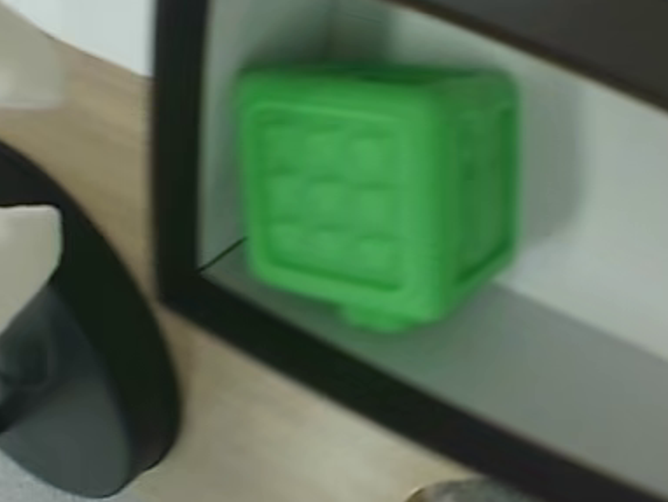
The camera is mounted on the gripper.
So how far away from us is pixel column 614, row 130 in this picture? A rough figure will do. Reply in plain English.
The estimated depth of pixel column 614, row 130 from the camera is 15 centimetres.

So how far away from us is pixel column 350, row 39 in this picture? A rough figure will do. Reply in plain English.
The estimated depth of pixel column 350, row 39 from the camera is 17 centimetres.

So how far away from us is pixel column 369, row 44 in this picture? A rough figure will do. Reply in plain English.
The estimated depth of pixel column 369, row 44 from the camera is 16 centimetres.

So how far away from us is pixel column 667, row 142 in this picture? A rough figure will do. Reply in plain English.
The estimated depth of pixel column 667, row 142 from the camera is 15 centimetres.

